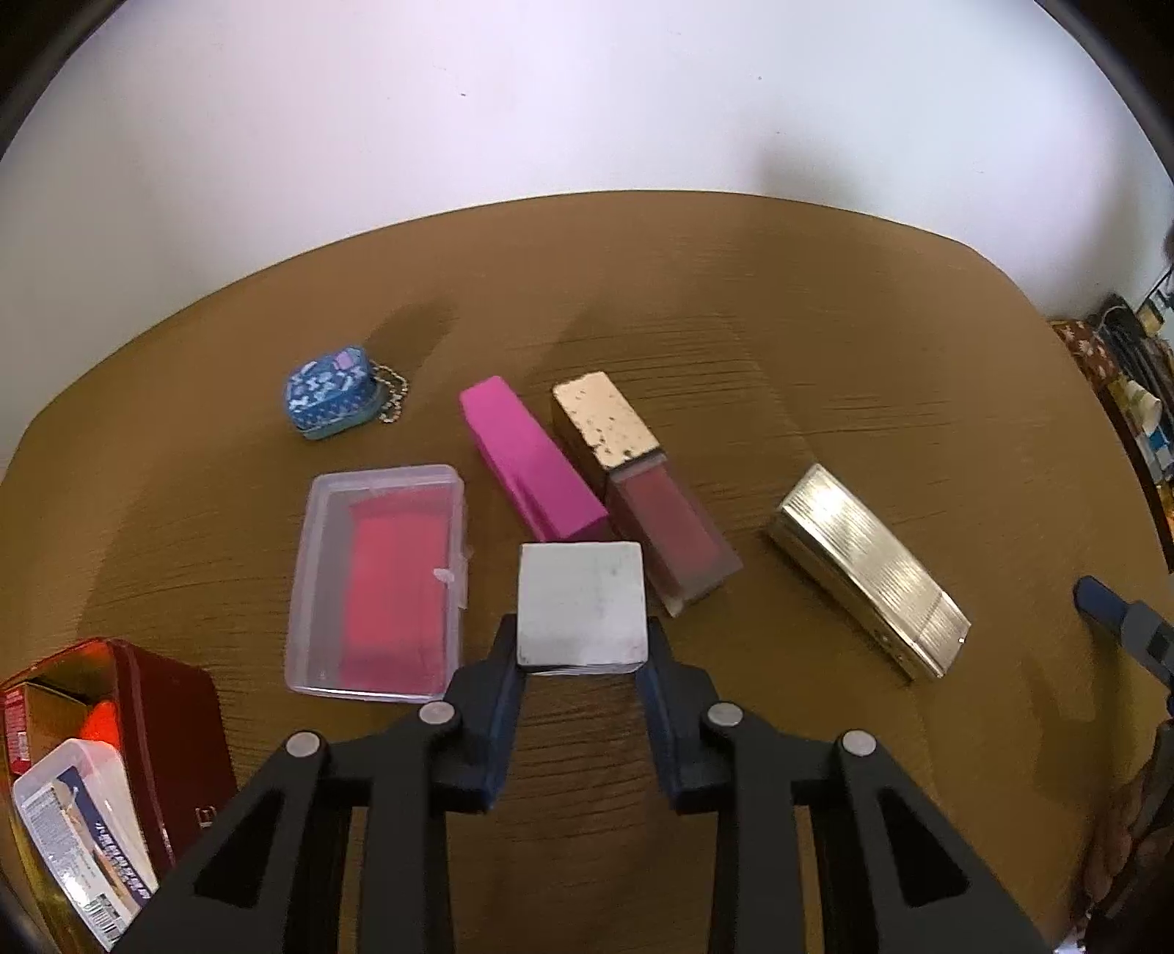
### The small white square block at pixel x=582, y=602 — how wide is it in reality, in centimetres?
2.9

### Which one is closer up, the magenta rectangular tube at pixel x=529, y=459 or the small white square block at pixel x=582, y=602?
small white square block

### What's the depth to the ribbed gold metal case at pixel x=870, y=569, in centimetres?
12.5

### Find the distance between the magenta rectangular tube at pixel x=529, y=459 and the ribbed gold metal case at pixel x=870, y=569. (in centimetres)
11.5

